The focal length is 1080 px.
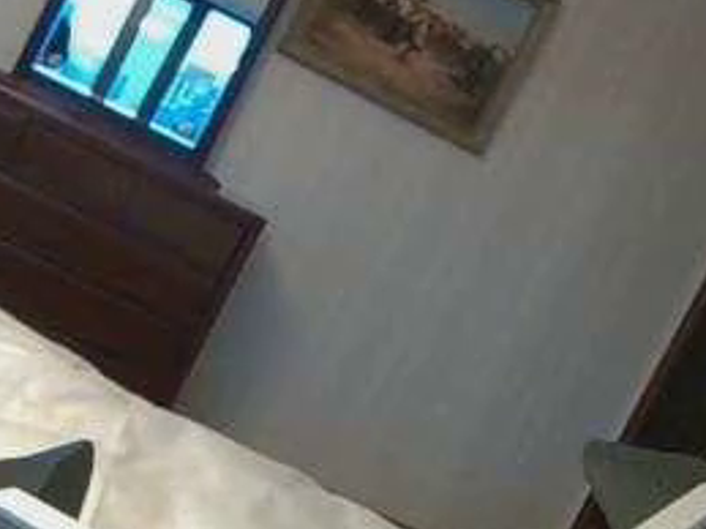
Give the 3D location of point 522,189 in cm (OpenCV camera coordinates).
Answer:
(58.6, -26.6, 380.6)

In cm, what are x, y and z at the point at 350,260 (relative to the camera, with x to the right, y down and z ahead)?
(-1.4, -1.7, 374.4)

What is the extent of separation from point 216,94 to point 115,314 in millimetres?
856

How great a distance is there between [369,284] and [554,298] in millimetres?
669

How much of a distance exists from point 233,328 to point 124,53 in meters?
1.004

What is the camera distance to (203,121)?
356.2cm

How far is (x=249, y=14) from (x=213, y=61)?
194 mm

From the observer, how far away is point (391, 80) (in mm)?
3672

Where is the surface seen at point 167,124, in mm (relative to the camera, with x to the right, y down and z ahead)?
(-619, -469, 3542)

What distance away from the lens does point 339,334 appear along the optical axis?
12.388ft

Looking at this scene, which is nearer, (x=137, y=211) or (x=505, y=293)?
(x=137, y=211)

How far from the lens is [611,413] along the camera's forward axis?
397.7 cm

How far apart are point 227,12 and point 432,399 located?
1.522 meters

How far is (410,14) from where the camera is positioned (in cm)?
365.0

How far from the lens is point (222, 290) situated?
319.6 centimetres

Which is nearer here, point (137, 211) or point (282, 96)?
point (137, 211)

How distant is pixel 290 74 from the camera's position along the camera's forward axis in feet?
11.869

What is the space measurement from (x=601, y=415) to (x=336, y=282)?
1088 mm

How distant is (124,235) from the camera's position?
312.3 centimetres

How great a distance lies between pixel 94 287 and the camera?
313.7 cm
